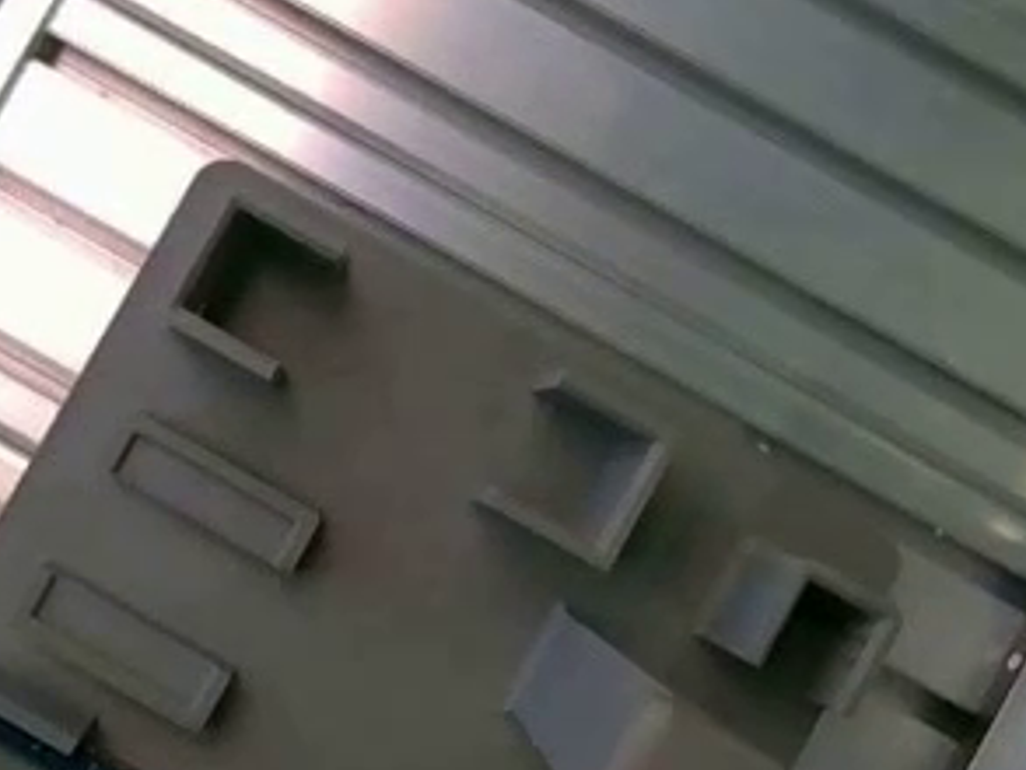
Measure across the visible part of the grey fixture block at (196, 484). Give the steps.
Physical size ≈ 5.6 cm
Edge pixels: (122, 441), (307, 548)
Apparent size = sqrt((307 - 122)^2 + (548 - 441)^2) = 214 px
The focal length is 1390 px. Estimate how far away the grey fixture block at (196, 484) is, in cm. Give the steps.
Depth = focal length * physical size / apparent size = 1390 * 5.6 / 214 = 36.4 cm
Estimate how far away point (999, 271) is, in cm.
37.8
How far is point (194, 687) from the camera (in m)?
0.359
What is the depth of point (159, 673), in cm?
36.0
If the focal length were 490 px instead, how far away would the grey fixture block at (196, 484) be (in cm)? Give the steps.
Depth = focal length * physical size / apparent size = 490 * 5.6 / 214 = 12.8 cm
